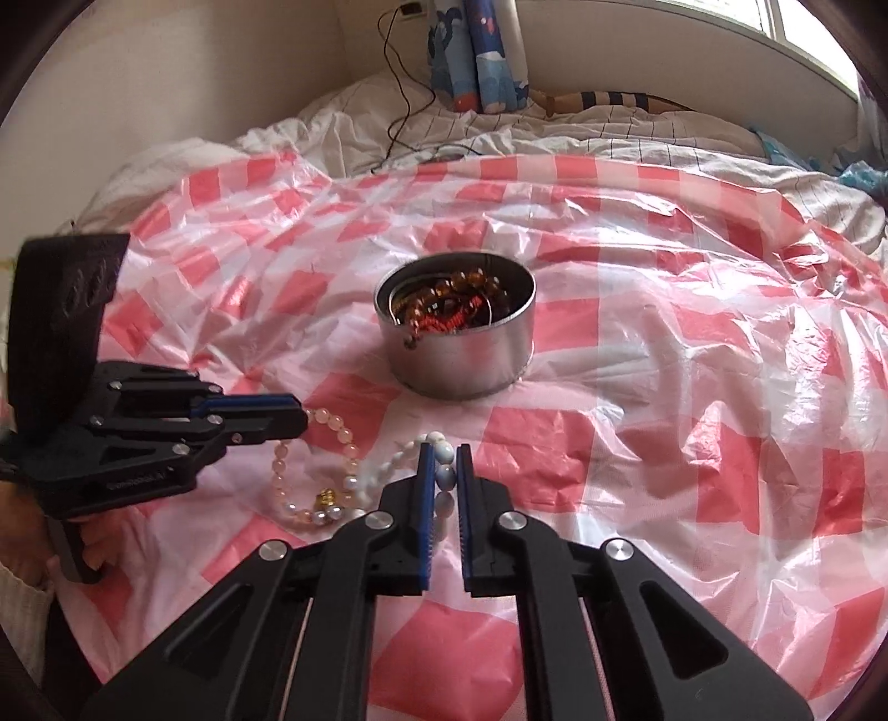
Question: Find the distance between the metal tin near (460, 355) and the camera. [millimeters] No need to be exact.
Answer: 179 millimetres

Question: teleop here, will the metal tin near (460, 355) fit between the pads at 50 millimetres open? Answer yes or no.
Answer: no

